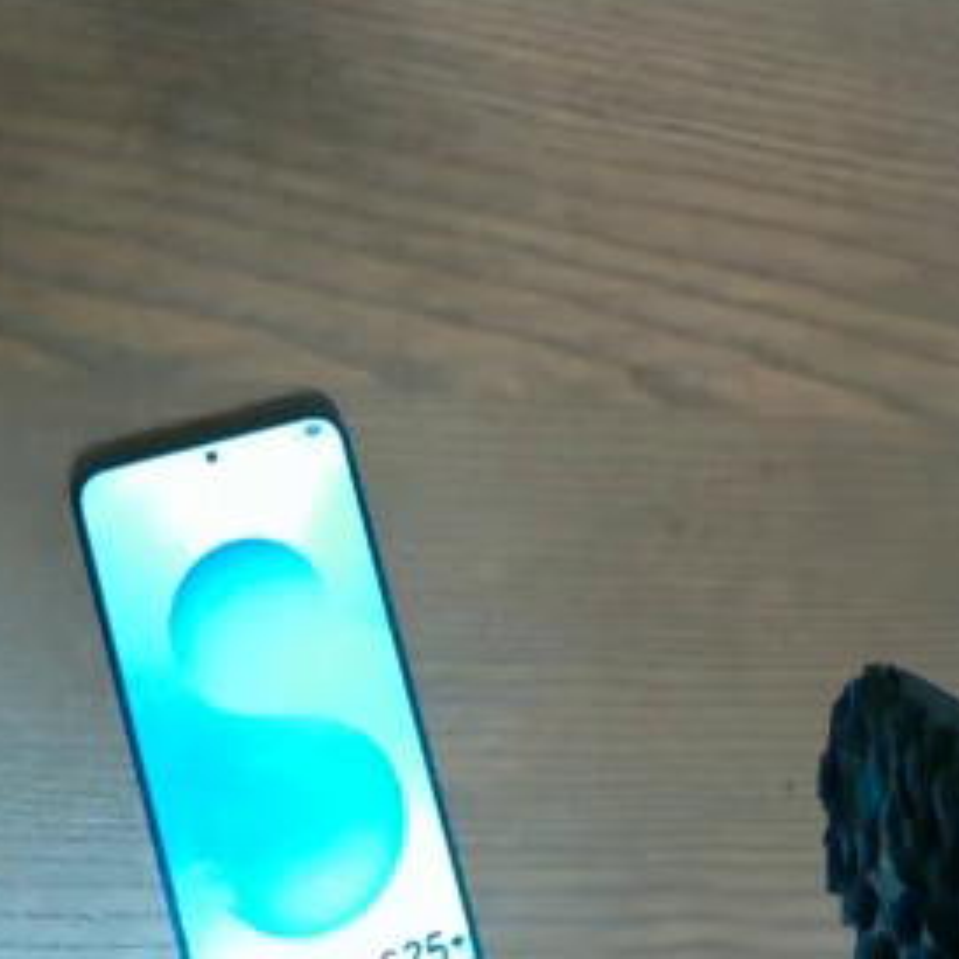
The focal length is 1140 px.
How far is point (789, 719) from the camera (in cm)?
34.2
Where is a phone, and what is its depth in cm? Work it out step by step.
Position in the image: (306, 859)
Edge pixels: (130, 742), (407, 670)
Apparent size = √((407 - 130)² + (742 - 670)²) = 286 px
Physical size ≈ 7.5 cm
Distance from the camera = focal length · physical size / apparent size = 1140 · 7.5 / 286 = 29.9 cm
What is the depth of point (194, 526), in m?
0.30
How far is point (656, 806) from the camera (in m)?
0.33
